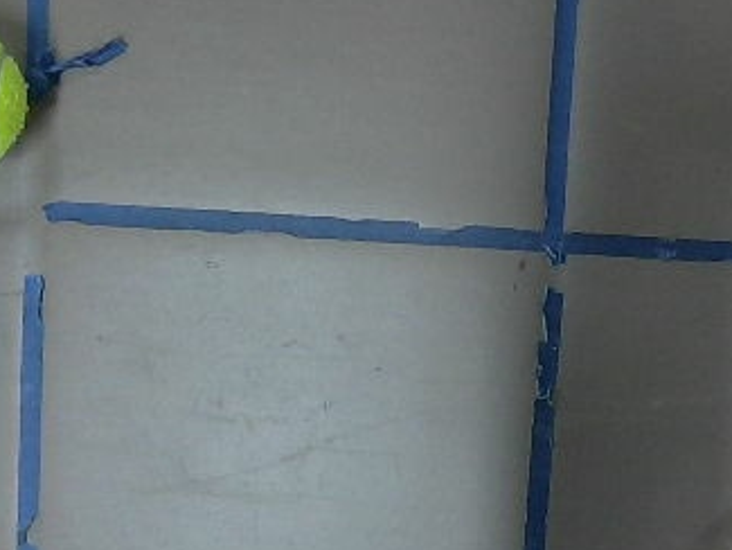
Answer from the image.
<question>From where this photo was taken, how far away is the point at (577, 420), in m? Roughly is fine. Just the number.</question>
<answer>0.48</answer>
<question>Find the distance between the point at (296, 176) and the camera. (Unit: m) Roughly is fine. Just the number.</question>
<answer>0.48</answer>
<question>Camera distance of the point at (568, 34), in m? Roughly is fine. Just the number.</question>
<answer>0.46</answer>
<question>Quick one: depth of the point at (50, 289), in m? Roughly is fine. Just the number.</question>
<answer>0.50</answer>
